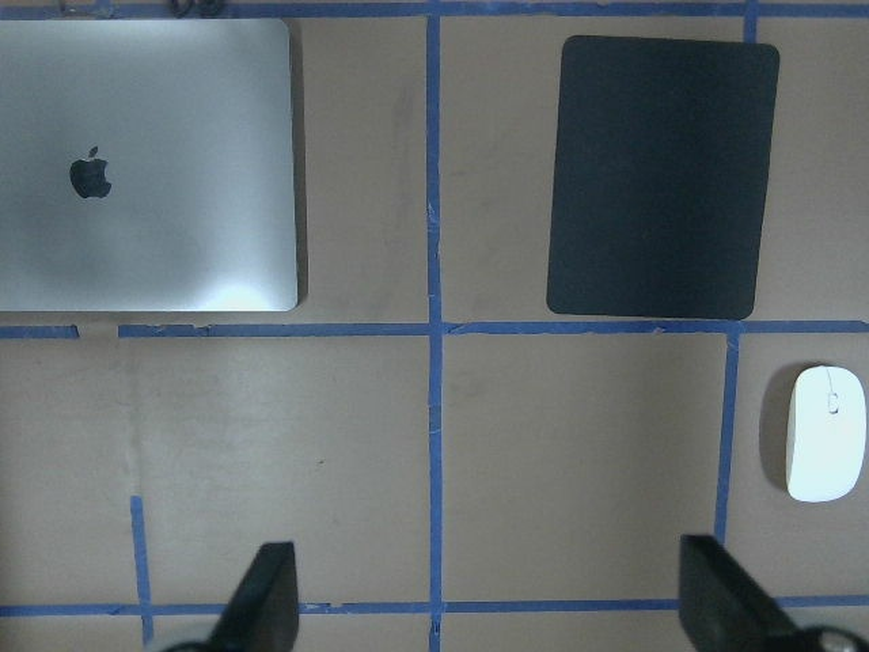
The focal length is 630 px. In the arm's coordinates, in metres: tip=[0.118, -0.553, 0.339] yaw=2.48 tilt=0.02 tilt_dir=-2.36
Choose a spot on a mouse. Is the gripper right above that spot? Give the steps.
Mouse: pixel (828, 400)
Where the gripper would land: (452, 360)
Gap right in the picture ≈ 0.296 m
Gap up in the picture ≈ -0.036 m
Picture right, in the arm's axes = (cos(yaw), sin(yaw)) = (cos(2.48), sin(2.48)) = (-0.789, 0.614)
Picture up, in the arm's axes = (-sin(yaw), cos(yaw)) = (-0.614, -0.789)
Move = gap right × picture right + gap up × picture up = 0.296 × (-0.789, 0.614) + (-0.036) × (-0.614, -0.789) = (-0.211, 0.210) m
Goal = tip + move = (0.118, -0.553) + (-0.211, 0.210) = (-0.093, -0.343) m
Length of the move = √((-0.211)² + 0.210²) = 0.298 m
Lined up (within 0.02 m)? 0.298 ≥ 0.02, so no
